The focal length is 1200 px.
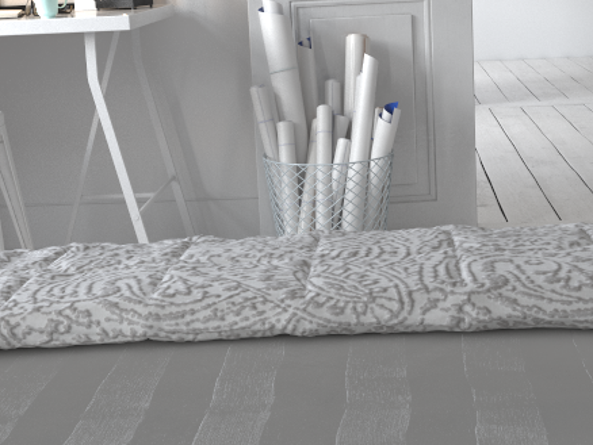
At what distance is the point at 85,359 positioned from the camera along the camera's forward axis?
1.11 m

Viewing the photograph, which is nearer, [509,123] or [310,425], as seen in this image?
[310,425]

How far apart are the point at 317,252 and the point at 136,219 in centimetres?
198

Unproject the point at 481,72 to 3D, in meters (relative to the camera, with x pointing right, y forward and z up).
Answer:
(1.32, 8.55, 1.08)

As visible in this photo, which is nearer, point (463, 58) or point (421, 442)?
point (421, 442)

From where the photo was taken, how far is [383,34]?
140 inches

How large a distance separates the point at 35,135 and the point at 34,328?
9.03 feet

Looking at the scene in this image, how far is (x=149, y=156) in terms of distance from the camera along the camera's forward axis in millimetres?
3782

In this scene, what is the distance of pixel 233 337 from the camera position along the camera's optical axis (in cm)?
112

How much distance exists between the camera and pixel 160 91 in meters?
3.73

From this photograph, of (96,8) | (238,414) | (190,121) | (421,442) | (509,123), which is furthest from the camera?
(509,123)

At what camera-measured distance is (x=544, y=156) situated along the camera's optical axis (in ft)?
16.9

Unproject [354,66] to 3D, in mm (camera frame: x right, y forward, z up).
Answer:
(167, 3463, 452)

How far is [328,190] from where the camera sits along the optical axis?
3.35 m

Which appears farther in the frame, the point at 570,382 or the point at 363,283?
the point at 363,283

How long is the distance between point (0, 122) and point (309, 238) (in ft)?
6.77

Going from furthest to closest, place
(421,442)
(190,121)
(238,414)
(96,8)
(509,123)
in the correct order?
(509,123), (190,121), (96,8), (238,414), (421,442)

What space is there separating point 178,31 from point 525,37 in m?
6.08

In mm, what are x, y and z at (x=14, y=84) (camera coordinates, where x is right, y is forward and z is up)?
(-887, 3762, 434)

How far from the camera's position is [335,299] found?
1.11 meters

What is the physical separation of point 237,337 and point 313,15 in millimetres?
2515

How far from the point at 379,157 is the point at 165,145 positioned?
2.49 ft

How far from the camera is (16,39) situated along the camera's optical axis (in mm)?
3730
